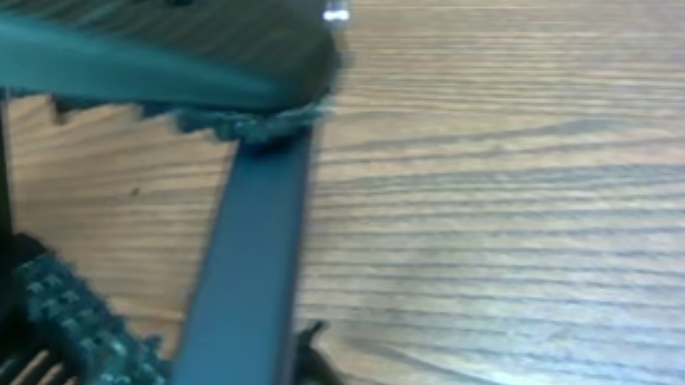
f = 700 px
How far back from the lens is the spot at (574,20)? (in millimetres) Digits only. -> 369
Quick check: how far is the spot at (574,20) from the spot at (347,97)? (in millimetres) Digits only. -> 121
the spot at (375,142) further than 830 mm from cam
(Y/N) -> N
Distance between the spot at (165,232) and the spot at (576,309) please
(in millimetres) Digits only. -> 183
